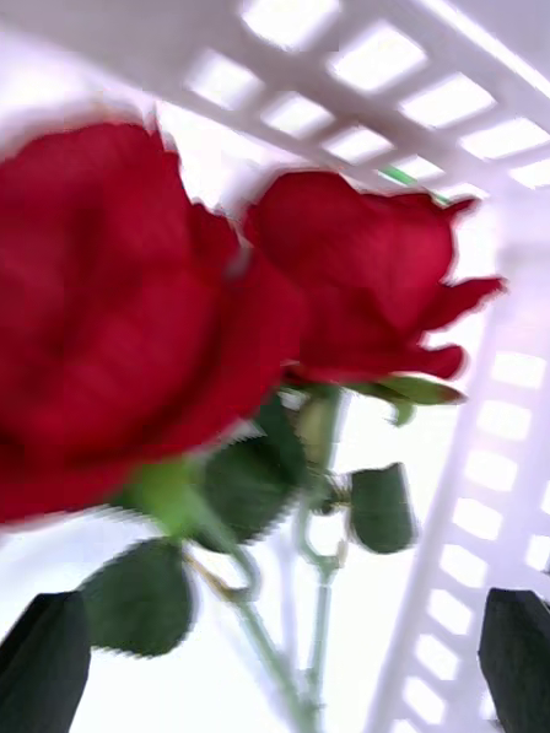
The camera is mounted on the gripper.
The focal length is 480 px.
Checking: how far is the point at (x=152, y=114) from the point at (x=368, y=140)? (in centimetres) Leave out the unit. 7.0
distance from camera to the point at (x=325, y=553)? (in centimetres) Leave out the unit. 22.4
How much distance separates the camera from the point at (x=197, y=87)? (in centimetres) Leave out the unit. 14.1
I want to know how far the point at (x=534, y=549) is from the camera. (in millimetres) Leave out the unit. 207
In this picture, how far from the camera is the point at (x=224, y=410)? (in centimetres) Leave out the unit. 10.7
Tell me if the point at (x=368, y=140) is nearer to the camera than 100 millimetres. No
